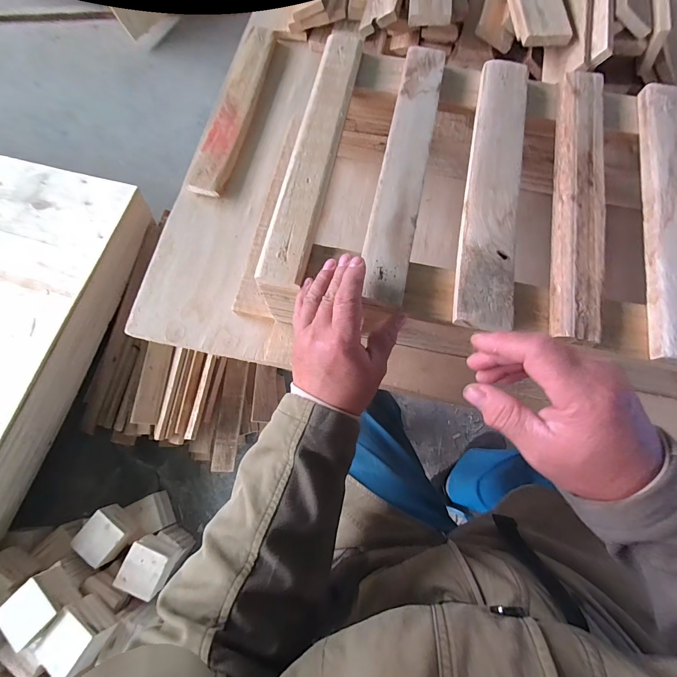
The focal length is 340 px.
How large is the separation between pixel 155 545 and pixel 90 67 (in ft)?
6.814

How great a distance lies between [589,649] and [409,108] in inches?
19.95

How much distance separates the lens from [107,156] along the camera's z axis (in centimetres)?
138.1

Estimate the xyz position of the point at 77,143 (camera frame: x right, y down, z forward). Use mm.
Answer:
(-1082, -805, 1389)

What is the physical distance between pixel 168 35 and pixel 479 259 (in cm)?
221.2

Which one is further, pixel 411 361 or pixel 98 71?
pixel 98 71

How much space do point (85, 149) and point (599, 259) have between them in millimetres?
1813

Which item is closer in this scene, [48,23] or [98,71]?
[98,71]

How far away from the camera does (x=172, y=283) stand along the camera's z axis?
487 mm

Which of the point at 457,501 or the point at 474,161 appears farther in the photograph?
the point at 457,501

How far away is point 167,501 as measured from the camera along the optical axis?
963mm

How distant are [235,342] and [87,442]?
88.4cm

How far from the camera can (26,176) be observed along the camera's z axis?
1.049 meters

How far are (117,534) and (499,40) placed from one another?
1.261m

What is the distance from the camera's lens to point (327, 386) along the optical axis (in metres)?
0.303

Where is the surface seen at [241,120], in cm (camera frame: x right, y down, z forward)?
(-16.2, -36.4, 55.9)

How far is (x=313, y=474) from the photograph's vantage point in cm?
29.5

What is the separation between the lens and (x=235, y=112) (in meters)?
0.559

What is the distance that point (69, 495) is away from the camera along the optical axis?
0.962 meters

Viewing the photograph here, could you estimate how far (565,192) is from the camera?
0.372m

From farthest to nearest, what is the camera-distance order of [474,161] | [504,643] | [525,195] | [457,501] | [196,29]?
1. [196,29]
2. [457,501]
3. [525,195]
4. [474,161]
5. [504,643]

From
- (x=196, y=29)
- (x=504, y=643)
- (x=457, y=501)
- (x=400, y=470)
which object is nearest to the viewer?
(x=504, y=643)

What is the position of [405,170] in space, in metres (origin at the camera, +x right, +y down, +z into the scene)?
(0.075, -0.187, 0.374)
